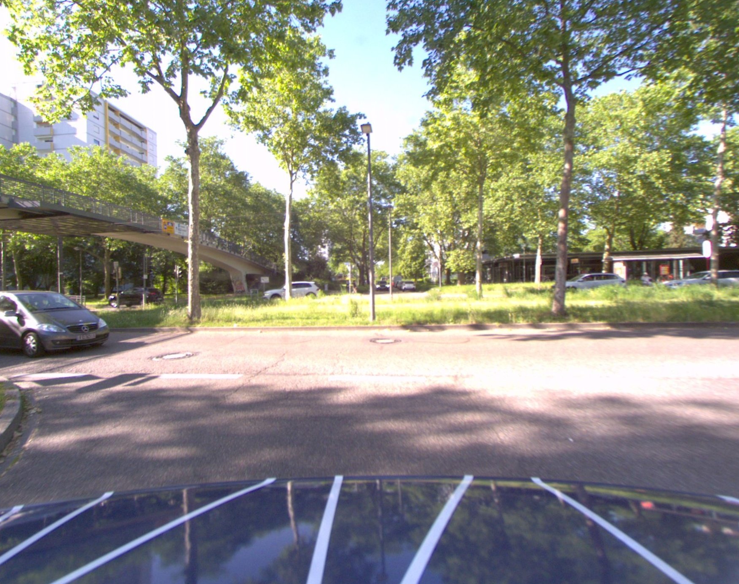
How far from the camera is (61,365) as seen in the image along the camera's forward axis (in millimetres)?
8142

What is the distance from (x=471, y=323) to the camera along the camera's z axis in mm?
11682

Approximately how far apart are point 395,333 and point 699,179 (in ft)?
119

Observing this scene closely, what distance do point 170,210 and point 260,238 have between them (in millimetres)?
19790

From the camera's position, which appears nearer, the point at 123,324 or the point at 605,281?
the point at 123,324

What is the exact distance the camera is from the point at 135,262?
5283 centimetres

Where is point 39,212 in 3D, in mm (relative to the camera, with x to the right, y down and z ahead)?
(-15775, -3803, 16926)

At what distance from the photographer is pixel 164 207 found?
3984 centimetres

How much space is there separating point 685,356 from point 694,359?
145 millimetres

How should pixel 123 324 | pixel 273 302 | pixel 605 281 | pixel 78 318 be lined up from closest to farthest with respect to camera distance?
pixel 78 318
pixel 123 324
pixel 273 302
pixel 605 281

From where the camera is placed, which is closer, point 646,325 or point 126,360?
point 126,360

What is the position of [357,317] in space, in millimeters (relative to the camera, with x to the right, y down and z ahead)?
(-495, 887, 13731)

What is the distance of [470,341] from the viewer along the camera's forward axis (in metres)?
10.1

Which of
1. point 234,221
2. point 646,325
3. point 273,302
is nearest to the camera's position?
point 646,325

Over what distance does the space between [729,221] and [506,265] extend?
2344cm

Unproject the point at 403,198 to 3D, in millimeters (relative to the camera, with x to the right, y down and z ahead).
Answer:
(4030, -11852, 48569)

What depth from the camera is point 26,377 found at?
7.09 m

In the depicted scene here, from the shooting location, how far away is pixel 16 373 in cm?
745

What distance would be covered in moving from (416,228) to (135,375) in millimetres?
45220

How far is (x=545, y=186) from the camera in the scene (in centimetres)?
3513

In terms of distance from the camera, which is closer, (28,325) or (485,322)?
(28,325)

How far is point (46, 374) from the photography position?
288 inches

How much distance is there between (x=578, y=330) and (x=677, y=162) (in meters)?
32.3
